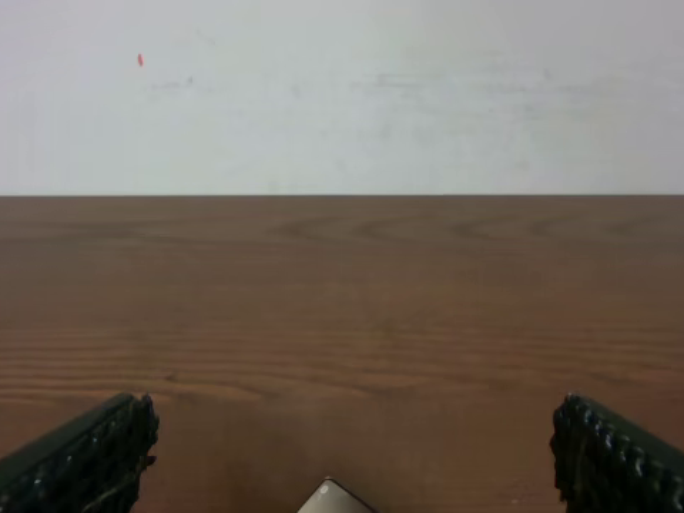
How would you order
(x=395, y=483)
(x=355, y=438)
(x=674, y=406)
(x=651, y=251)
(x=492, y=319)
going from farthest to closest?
(x=651, y=251)
(x=492, y=319)
(x=674, y=406)
(x=355, y=438)
(x=395, y=483)

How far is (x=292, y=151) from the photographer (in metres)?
0.587

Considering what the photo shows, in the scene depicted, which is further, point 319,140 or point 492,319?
point 319,140

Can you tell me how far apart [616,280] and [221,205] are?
45.1 centimetres

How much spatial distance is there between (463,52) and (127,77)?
39.1 cm

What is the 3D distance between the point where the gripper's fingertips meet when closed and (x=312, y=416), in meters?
0.221

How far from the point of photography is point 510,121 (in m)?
0.581

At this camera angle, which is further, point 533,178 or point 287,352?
point 533,178

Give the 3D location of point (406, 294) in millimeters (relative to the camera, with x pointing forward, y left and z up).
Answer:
(424, -60, -35)

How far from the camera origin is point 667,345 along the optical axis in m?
0.366

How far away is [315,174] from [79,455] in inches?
21.55

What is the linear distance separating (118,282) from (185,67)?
26.2cm

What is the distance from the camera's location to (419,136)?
1.917ft

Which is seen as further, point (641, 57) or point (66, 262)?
point (641, 57)

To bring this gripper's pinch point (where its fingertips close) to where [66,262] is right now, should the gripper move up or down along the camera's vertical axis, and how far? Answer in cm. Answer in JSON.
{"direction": "up", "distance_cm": 2.7}

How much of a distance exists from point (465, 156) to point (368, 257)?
22.4 cm

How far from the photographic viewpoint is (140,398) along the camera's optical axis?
0.315m

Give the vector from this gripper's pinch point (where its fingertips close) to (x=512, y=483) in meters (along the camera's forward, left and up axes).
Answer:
(0.167, -0.096, -0.097)

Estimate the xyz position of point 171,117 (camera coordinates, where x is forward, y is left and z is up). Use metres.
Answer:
(0.560, 0.204, 0.167)

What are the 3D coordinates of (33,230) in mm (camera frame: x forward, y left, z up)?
(521, 343, 29)

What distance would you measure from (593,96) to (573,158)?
0.269 ft

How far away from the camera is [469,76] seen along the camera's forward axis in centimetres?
55.2

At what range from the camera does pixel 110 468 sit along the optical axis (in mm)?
83

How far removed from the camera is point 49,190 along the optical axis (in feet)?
1.960

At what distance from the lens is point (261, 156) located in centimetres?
58.7

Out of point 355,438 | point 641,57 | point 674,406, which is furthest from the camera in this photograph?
point 641,57

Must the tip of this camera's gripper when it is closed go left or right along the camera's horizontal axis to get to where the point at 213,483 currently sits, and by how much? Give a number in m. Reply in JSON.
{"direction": "left", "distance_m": 0.075}
